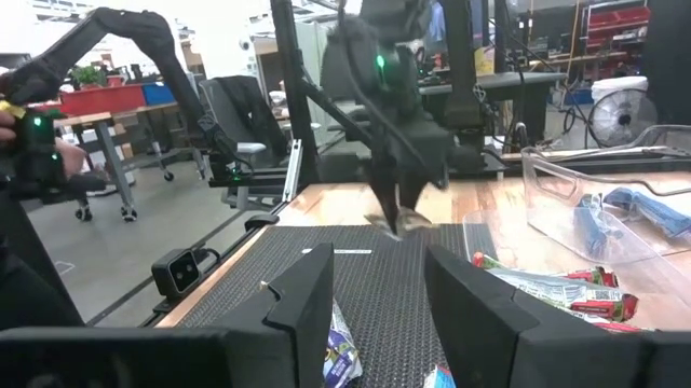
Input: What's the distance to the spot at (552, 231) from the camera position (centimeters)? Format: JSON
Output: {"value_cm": 48.6}
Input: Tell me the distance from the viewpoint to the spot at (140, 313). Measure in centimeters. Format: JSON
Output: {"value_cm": 191.7}
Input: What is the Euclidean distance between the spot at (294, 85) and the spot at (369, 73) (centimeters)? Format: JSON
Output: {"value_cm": 47.7}
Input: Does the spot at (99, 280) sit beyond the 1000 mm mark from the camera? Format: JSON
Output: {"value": true}
